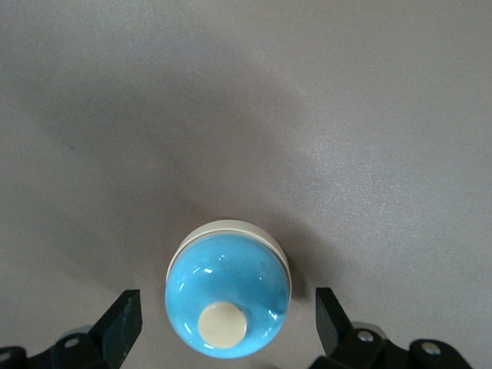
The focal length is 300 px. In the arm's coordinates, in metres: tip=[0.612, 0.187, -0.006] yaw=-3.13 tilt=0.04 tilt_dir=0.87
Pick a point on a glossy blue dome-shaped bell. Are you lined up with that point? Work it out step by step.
Glossy blue dome-shaped bell: pixel (227, 300)
Spot straight below the gripper: (228, 293)
Offset right in the image ≈ 0.004 m
Offset up in the image ≈ 0.020 m (as if seen from straight overhead; perspective puts the point's pixel below the landing spot)
Image right, in the arm's axes = (cos(yaw), sin(yaw)) = (cos(-3.13), sin(-3.13)) = (-1.000, -0.012)
Image up, in the arm's axes = (-sin(yaw), cos(yaw)) = (0.012, -1.000)
Move = offset right * image right + offset up * image up = 0.004 * (-1.000, -0.012) + 0.020 * (0.012, -1.000) = (-0.004, -0.020) m
Goal = tip + move = (0.612, 0.187) + (-0.004, -0.020) = (0.608, 0.167) m
Distance to move = sqrt((-0.004)^2 + (-0.020)^2) = 0.02040 m
Lined up (within 0.02 m)? 0.02040 >= 0.02, so no
